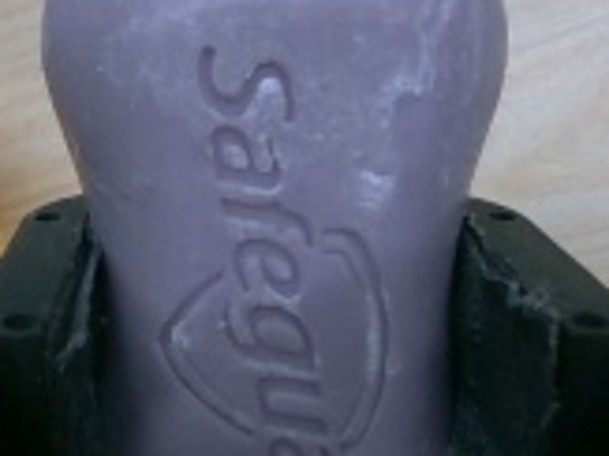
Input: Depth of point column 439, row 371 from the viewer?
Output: I'd say 3.5 in.
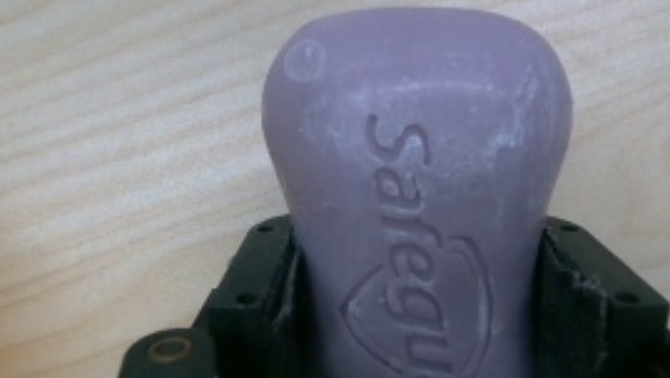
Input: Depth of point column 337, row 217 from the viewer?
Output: I'd say 3.1 in.
